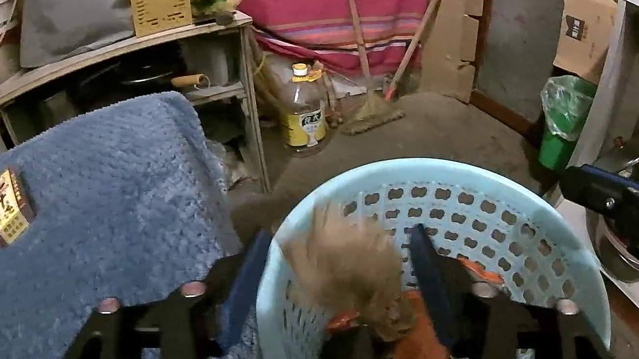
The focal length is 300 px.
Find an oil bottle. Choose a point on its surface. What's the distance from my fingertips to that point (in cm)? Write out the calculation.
Where the fingertips would meet: pixel (336, 235), depth ≈ 13.1 cm
Oil bottle: pixel (303, 122), depth ≈ 107.5 cm
Forward = object depth - fingertip depth = 107.5 - 13.1 = 94.4 cm
Right of the fingertips ≈ -12.1 cm
Down from the fingertips ≈ -15.8 cm
Total distance = sqrt(forward^2 + right^2 + down^2) = sqrt(94.4^2 + (-12.1)^2 + (-15.8)^2) = 96.5 cm
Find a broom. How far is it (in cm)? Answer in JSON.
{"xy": [376, 111], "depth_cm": 135.8}
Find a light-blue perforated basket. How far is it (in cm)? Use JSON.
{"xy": [474, 213], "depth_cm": 27.0}
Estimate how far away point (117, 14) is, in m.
0.554
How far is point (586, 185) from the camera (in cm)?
11.5
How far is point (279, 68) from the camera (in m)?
1.210
